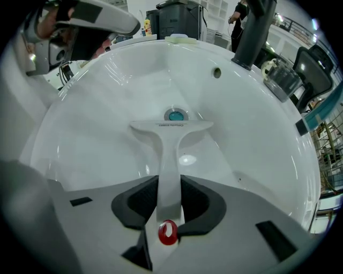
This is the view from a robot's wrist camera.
In this photo, of the drain at (175, 115) and the surface at (234, 120), the one closer to the camera is the surface at (234, 120).
Looking through the camera, the surface at (127, 126) is about 17.6cm away.
By my estimate, the surface at (116, 136) is 16.3cm from the camera.
